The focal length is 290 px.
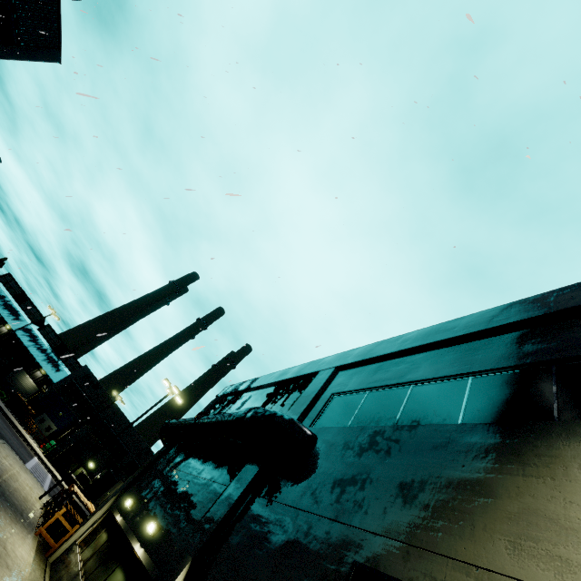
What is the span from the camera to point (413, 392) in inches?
289

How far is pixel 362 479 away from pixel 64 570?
42.9 feet

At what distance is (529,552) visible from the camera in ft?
10.8

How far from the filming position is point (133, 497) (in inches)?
519

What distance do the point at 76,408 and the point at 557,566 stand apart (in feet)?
191

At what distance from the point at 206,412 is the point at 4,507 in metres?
9.08

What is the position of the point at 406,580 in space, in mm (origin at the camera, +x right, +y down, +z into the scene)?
(1507, 3777, 3783)

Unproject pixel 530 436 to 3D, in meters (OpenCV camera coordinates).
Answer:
(3.64, 2.21, 4.41)

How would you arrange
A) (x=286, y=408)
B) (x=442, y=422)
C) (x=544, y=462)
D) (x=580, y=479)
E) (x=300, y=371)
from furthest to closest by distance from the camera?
(x=300, y=371), (x=286, y=408), (x=442, y=422), (x=544, y=462), (x=580, y=479)

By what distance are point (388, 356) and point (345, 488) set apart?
4455 mm

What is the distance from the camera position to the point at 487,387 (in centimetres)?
596

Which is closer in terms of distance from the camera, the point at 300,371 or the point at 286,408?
the point at 286,408

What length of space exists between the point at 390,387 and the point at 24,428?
48421 mm

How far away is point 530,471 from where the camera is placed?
3986 millimetres

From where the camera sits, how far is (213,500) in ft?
28.0

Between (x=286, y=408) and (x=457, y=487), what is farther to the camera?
(x=286, y=408)

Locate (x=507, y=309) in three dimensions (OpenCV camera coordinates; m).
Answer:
(5.41, 0.46, 7.23)

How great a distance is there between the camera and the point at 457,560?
11.9 ft

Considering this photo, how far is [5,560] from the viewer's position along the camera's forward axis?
880cm

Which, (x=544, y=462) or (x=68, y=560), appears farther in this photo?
(x=68, y=560)

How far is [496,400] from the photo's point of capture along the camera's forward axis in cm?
554

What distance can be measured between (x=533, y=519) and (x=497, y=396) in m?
2.46

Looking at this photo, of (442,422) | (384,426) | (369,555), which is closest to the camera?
(369,555)
